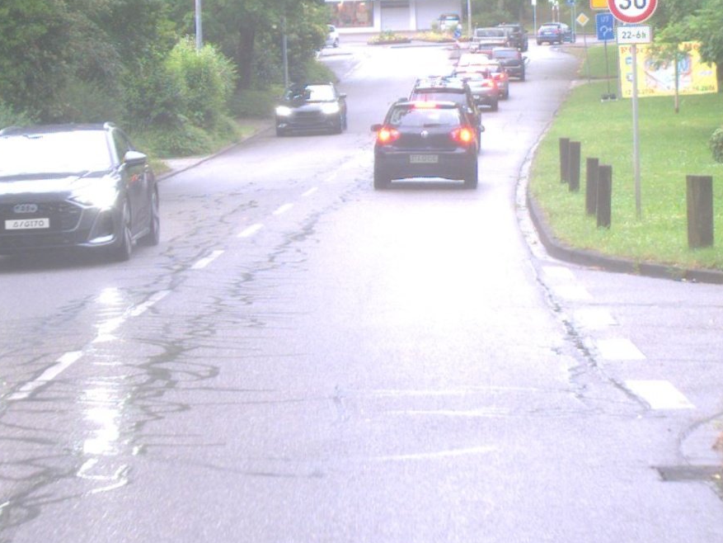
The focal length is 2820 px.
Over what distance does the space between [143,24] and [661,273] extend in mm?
32259

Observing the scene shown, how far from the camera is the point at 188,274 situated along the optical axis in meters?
25.5

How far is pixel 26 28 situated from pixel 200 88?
76.0 ft

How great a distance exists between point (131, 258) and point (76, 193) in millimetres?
1060

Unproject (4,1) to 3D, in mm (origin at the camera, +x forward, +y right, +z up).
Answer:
(44889, -5689, 4276)

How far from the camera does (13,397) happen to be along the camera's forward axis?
1547cm

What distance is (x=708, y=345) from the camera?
1836cm

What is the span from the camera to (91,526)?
416 inches

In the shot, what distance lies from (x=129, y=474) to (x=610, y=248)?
1706 cm

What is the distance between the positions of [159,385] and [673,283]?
9.85 m

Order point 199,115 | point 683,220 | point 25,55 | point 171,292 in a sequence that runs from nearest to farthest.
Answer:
point 171,292 < point 683,220 < point 25,55 < point 199,115

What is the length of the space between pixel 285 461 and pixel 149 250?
57.1ft

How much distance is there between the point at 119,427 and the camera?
539 inches

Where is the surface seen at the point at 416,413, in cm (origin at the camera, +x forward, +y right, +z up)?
(1451, 28, -72)

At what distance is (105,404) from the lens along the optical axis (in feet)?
48.4

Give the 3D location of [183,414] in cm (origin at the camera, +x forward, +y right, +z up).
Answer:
(1426, -90, -72)

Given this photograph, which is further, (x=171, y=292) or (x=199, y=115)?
(x=199, y=115)

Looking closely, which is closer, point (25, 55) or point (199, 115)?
point (25, 55)

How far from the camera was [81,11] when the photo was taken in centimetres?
4732

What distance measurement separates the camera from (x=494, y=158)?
46.6 m

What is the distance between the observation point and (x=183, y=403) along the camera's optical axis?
14.7 metres

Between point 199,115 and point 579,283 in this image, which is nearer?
point 579,283

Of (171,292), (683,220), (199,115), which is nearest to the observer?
(171,292)
